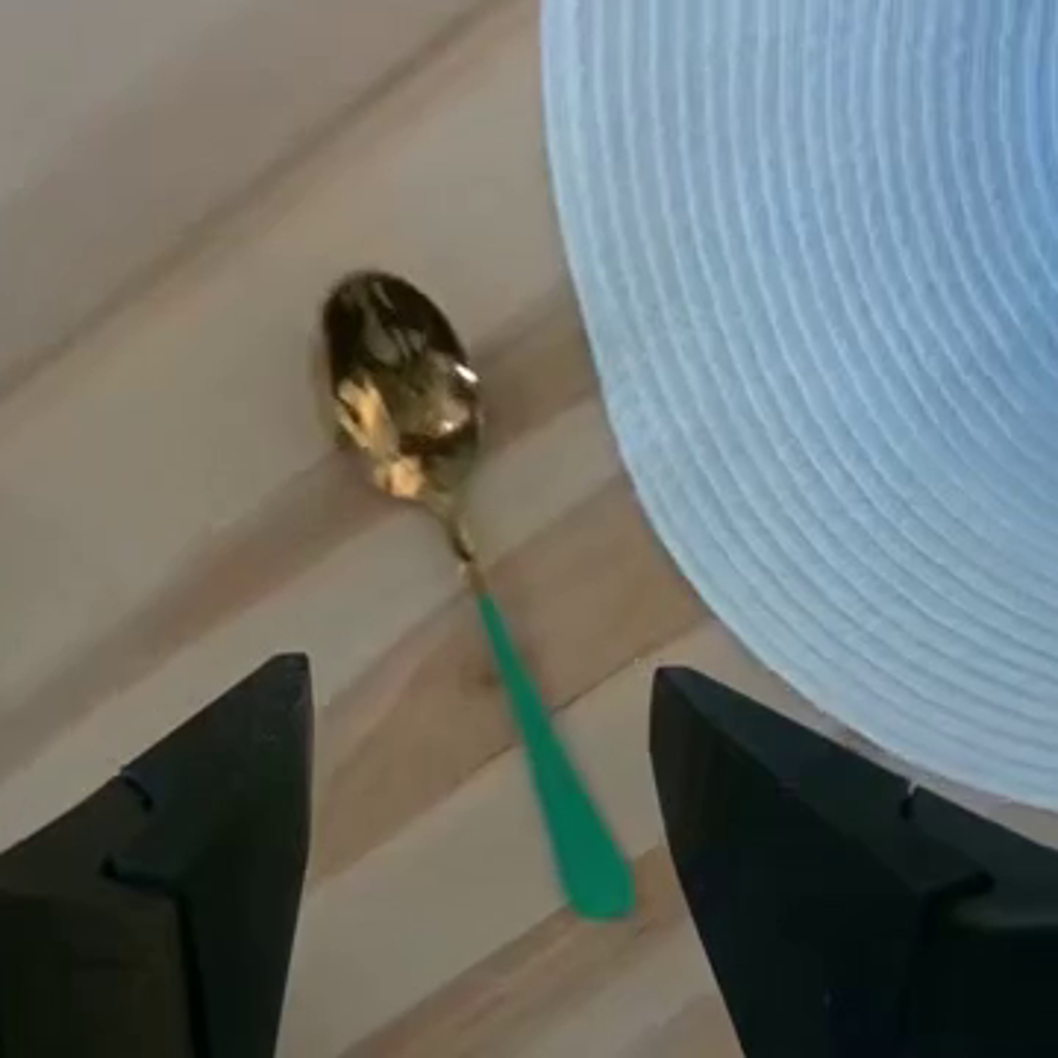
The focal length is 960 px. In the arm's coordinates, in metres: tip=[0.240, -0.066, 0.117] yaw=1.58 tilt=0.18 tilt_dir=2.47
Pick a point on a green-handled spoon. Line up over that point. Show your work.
Green-handled spoon: pixel (459, 548)
Where the gripper would land: (398, 518)
Offset right in the image ≈ 0.014 m
Offset up in the image ≈ -0.007 m
Image right, in the arm's axes = (cos(yaw), sin(yaw)) = (cos(1.58), sin(1.58)) = (-0.009, 1.000)
Image up, in the arm's axes = (-sin(yaw), cos(yaw)) = (-1.000, -0.009)
Move = offset right * image right + offset up * image up = 0.014 * (-0.009, 1.000) + (-0.007) * (-1.000, -0.009) = (0.007, 0.014) m
New position = tip + move = (0.240, -0.066) + (0.007, 0.014) = (0.247, -0.052) m
Distance to move = sqrt(0.007^2 + 0.014^2) = 0.016 m
Already lined up (within 0.02 m)? 0.016 < 0.02, so yes
